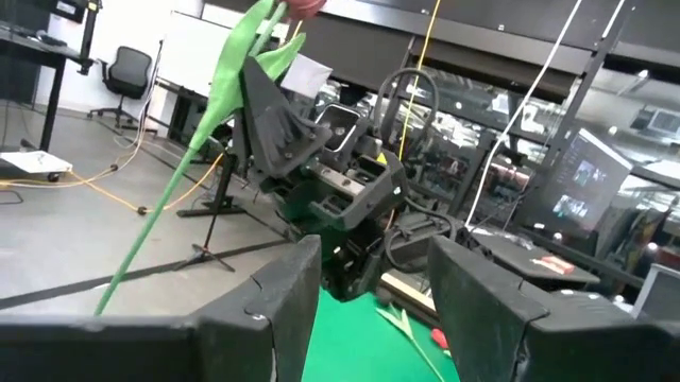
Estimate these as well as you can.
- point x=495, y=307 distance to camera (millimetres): 67
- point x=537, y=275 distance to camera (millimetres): 1076
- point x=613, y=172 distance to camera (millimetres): 1327
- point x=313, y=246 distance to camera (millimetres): 97
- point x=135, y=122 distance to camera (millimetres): 4711
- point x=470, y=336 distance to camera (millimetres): 78
